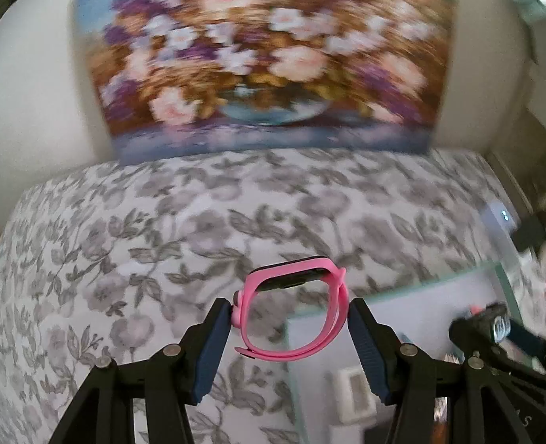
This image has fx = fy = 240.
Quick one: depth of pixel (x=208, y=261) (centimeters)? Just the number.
27.7
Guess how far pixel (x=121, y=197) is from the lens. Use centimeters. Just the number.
36.0
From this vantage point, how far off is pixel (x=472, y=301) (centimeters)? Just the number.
21.3
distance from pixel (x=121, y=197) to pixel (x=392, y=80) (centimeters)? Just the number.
47.3
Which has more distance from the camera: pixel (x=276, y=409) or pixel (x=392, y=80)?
pixel (x=392, y=80)
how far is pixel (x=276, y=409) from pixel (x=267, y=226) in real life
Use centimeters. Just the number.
20.7
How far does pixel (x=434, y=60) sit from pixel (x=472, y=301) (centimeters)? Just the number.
35.3
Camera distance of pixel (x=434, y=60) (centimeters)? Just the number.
25.0
